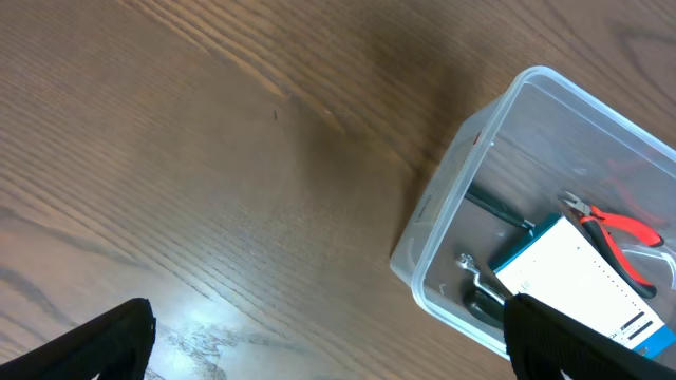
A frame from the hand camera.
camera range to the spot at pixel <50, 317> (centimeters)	27
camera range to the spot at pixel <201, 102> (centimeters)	30
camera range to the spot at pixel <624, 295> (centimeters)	29
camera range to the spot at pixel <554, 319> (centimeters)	8
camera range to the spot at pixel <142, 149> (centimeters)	29
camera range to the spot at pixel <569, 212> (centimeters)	34
